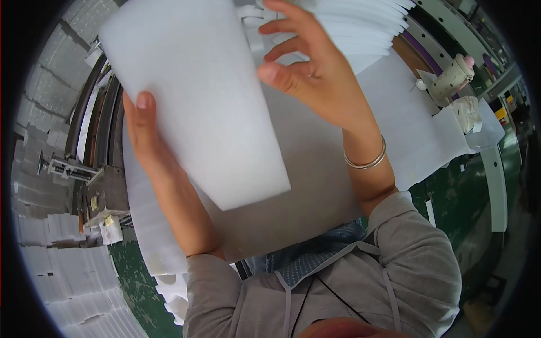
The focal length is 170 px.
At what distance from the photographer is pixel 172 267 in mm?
352

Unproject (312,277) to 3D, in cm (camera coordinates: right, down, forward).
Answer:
(5.8, 16.5, 23.6)

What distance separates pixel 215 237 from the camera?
30.4 cm

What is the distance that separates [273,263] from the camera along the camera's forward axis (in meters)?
0.410

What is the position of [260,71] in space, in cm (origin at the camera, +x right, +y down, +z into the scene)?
(-1.1, -7.3, 10.7)

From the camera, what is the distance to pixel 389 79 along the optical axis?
1.223ft

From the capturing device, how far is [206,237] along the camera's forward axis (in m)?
0.269

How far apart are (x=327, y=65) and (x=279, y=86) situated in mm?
42

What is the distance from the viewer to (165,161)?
13.5cm

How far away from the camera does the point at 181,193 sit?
18.5 cm

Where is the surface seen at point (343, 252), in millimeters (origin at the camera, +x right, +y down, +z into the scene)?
(107, 123, 236)

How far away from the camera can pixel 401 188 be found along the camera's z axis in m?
0.333

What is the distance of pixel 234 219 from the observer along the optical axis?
322 millimetres
